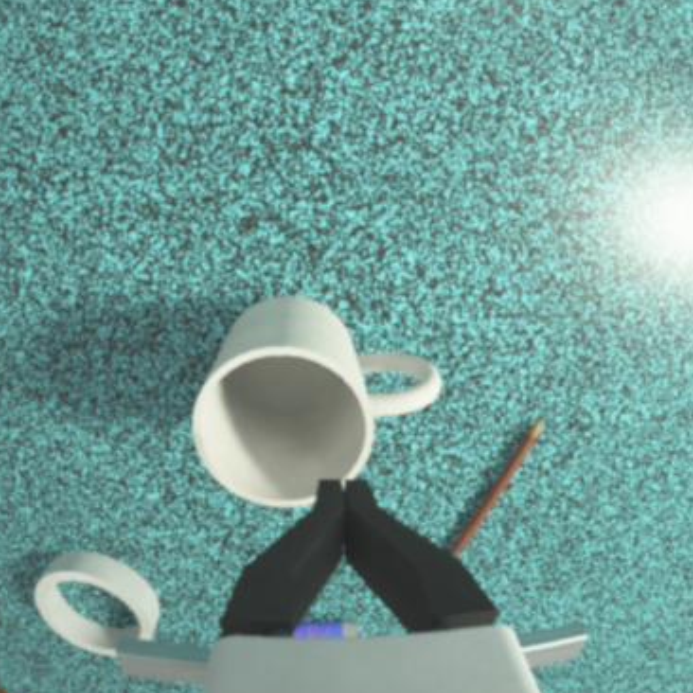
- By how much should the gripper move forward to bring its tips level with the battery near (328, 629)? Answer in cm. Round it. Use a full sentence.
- The remaining forward travel before the fingers are even with the battery near (328, 629) is 12 centimetres.
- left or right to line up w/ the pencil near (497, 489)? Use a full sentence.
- Compared with the jaws, the pencil near (497, 489) is off to the right.
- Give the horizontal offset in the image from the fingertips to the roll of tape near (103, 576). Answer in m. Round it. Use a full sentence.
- In the left-right direction, the roll of tape near (103, 576) is displaced from the claw by 0.15 metres to the left.
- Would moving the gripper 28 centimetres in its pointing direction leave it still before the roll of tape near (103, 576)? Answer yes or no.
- no
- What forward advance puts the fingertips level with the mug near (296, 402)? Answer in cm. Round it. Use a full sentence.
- Ignoring sideways offset, the mug near (296, 402) is ahead of the fingertips along the tool axis by 13 centimetres.
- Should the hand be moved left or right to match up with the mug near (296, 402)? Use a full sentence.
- The mug near (296, 402) lies to the gripper's left.
